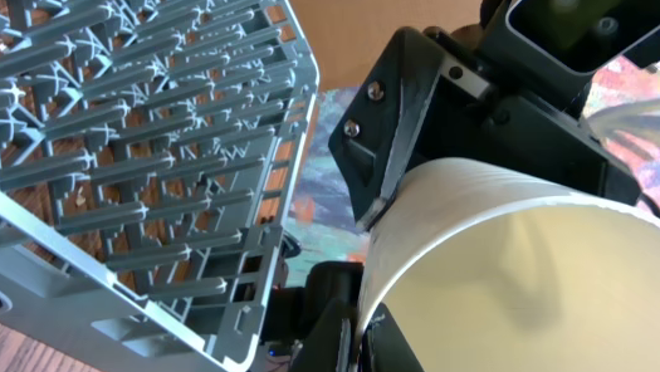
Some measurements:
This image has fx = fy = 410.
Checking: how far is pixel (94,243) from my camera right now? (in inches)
14.0
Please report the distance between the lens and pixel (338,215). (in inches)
45.1
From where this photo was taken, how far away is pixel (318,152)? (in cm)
103.3
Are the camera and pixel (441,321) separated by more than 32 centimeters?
no
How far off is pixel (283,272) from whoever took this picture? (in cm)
58.9
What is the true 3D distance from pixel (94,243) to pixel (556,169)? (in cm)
35.3
